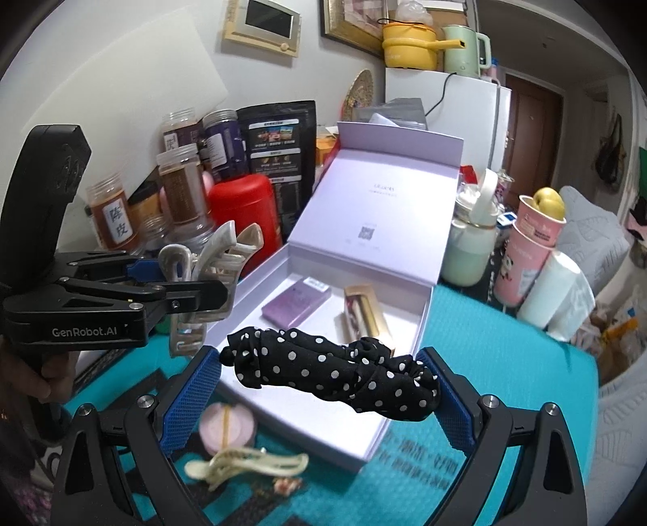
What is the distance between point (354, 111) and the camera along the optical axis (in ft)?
1.817

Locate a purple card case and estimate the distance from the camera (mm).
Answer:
(297,301), 331 mm

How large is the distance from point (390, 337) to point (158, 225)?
0.363 m

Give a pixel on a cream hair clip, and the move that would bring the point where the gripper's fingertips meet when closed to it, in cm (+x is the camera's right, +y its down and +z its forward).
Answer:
(243,465), offset (-5.8, 10.6, 1.2)

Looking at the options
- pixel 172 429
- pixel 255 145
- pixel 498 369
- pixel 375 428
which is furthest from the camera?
pixel 255 145

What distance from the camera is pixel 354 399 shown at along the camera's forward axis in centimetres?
9.2

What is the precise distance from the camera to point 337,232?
0.354 m

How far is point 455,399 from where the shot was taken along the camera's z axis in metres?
0.072

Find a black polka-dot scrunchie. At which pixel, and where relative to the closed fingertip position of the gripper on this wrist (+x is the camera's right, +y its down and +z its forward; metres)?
(332, 372), offset (0.004, 0.002, -0.034)

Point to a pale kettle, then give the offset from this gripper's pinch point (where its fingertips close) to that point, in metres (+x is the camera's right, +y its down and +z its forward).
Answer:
[469,242], offset (0.224, -0.086, 0.191)

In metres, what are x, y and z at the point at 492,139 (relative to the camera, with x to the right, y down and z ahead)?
(0.643, -0.507, 0.651)

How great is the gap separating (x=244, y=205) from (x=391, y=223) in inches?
8.19

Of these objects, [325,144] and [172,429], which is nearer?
[172,429]

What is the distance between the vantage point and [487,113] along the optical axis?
0.605m

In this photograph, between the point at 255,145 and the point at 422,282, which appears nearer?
the point at 422,282

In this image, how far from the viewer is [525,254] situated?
275mm

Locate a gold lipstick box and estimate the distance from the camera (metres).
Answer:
(366, 312), 0.277 metres

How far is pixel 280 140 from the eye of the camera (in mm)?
380

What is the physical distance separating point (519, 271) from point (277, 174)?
433 millimetres

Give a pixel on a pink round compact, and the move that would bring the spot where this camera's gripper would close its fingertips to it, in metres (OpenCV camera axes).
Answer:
(229, 425), offset (-0.081, 0.096, 0.054)

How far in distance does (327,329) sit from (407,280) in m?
0.120

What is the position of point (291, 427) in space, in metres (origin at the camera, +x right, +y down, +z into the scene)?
(-0.021, 0.121, 0.171)

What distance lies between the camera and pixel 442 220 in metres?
0.314
